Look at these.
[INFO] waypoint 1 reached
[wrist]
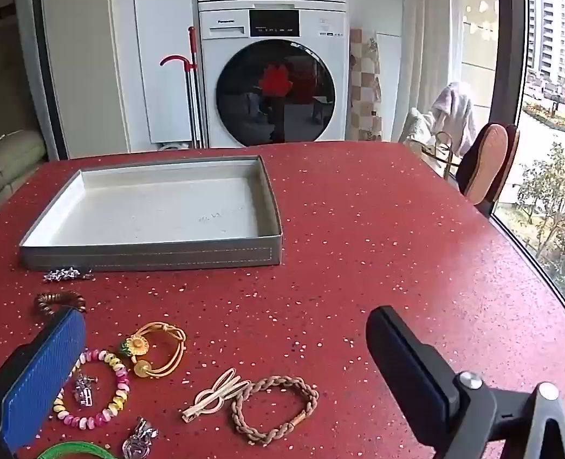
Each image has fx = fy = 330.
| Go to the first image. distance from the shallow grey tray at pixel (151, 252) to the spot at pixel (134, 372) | 12.6 cm. |
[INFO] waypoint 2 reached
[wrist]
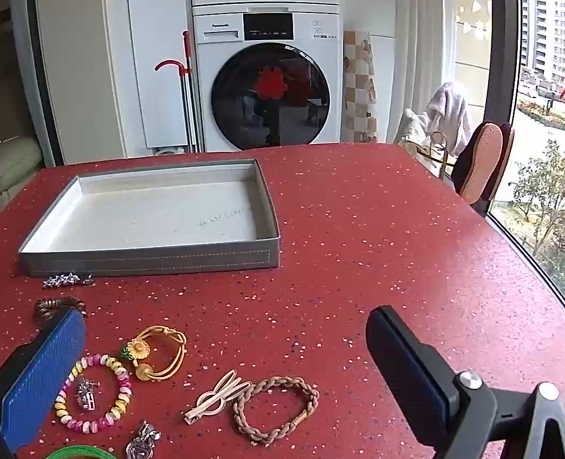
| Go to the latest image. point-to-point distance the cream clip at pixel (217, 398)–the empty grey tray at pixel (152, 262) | 15.8 cm. |
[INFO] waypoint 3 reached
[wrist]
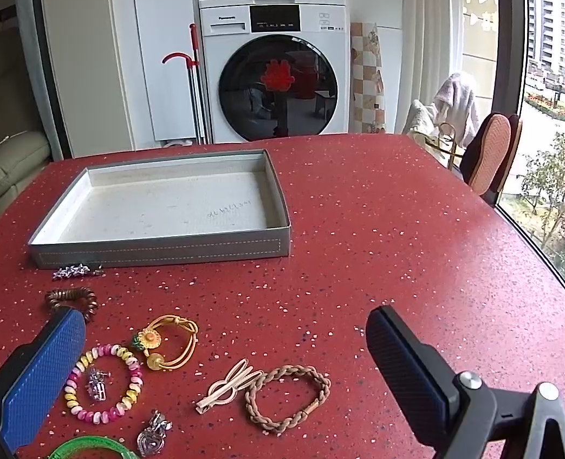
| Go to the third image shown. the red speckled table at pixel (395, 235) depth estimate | 37.8 cm. |
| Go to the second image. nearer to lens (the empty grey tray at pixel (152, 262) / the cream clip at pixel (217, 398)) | The cream clip. |
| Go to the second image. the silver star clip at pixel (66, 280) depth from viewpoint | 29.5 cm. |
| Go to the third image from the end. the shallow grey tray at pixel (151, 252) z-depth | 31.0 cm. |
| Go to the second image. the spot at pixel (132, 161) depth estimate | 58.3 cm. |
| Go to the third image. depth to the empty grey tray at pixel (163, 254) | 32.0 cm. |
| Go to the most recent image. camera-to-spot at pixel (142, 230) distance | 37.3 cm. |
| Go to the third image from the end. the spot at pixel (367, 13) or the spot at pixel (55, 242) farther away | The spot at pixel (367, 13). |
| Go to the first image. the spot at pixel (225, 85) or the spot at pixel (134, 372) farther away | The spot at pixel (225, 85). |
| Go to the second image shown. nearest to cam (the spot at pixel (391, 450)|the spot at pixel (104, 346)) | The spot at pixel (391, 450). |
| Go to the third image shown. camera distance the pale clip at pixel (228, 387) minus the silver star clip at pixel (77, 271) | -8.2 cm. |
